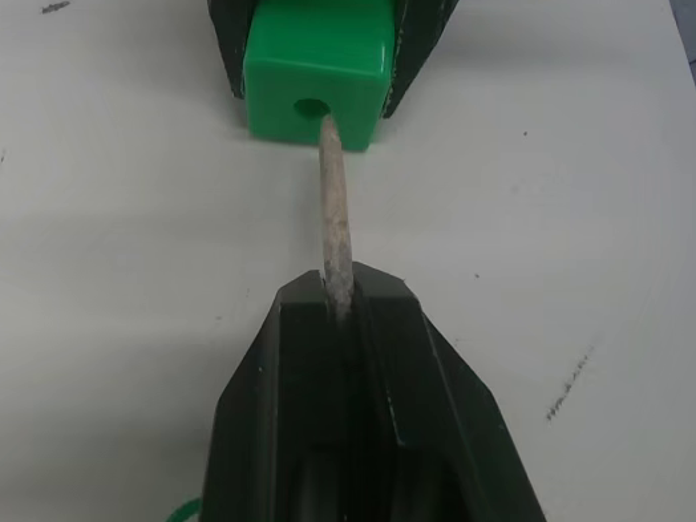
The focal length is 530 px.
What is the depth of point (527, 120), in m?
0.122
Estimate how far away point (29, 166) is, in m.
0.118
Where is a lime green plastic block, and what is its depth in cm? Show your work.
Position in the image: (322, 31)
Endpoints: (248, 41), (390, 60)
Size in pixels = sqrt((390 - 248)^2 + (60 - 41)^2) = 143 px
Actual size ≈ 2.7 cm
Depth = focal length * actual size / size in pixels = 530 * 2.7 / 143 = 10.0 cm
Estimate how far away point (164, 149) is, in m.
0.119
